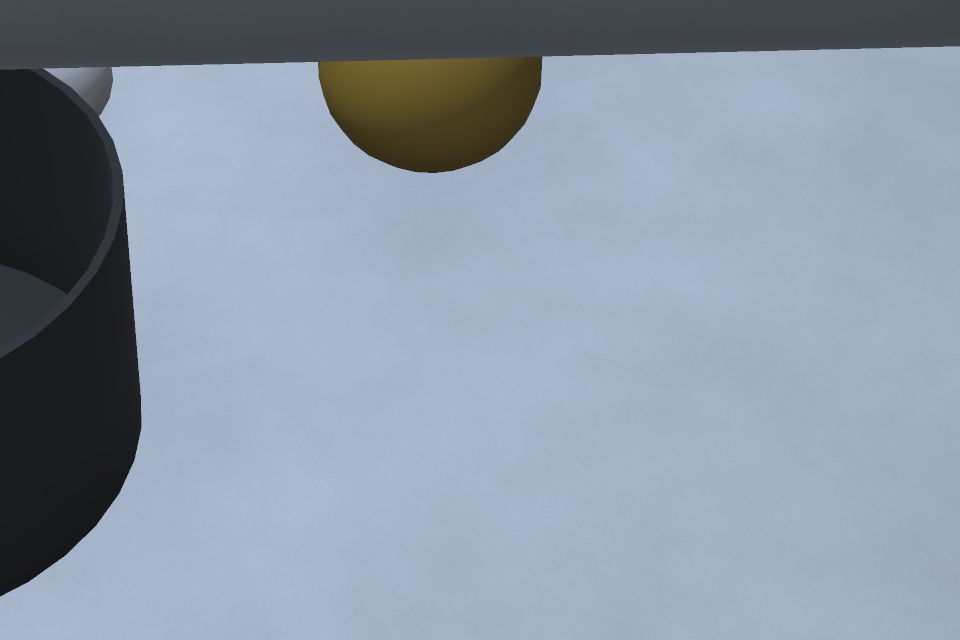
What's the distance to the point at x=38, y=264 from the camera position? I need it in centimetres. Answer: 78.2
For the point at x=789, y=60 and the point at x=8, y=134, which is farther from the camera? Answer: point at x=789, y=60
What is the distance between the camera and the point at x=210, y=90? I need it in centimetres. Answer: 86.8
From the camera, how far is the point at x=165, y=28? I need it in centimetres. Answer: 35.2
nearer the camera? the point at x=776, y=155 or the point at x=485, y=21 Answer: point at x=485, y=21
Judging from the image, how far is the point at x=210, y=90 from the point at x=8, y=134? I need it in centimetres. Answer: 13.3
